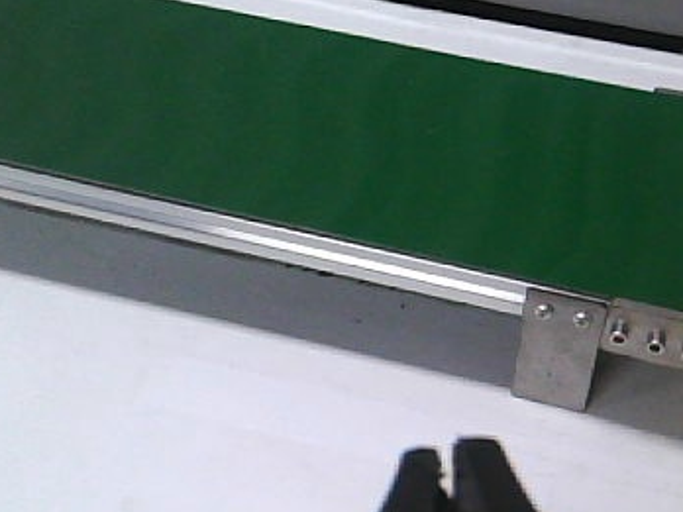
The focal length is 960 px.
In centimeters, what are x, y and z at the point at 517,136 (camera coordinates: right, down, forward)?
(8.2, -5.6, 44.8)

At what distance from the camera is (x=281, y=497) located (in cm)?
39.5

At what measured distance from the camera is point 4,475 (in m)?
0.409

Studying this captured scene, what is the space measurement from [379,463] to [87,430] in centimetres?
12.5

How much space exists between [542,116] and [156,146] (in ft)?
0.592

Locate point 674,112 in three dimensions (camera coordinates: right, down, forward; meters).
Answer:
(0.161, -0.070, 0.456)

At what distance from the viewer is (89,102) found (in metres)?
0.472

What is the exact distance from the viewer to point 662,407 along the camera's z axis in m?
0.416

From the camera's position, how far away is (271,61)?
495 millimetres

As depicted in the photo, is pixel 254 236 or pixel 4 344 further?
pixel 4 344

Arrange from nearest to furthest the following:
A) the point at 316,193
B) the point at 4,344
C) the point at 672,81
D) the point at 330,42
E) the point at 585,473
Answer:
the point at 585,473, the point at 316,193, the point at 4,344, the point at 330,42, the point at 672,81

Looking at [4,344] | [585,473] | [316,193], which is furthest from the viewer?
[4,344]

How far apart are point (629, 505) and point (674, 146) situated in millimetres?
167

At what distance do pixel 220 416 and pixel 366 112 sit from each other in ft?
0.514

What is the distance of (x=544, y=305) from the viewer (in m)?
0.380

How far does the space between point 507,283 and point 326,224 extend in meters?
0.080

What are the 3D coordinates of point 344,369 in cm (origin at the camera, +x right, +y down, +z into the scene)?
(0.1, 5.2, 44.2)

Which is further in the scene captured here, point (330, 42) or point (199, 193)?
point (330, 42)

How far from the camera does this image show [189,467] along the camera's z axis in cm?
40.8

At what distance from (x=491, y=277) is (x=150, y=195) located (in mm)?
151

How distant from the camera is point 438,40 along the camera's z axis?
639mm

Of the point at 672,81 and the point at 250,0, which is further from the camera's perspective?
the point at 250,0

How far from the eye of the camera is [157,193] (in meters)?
0.424
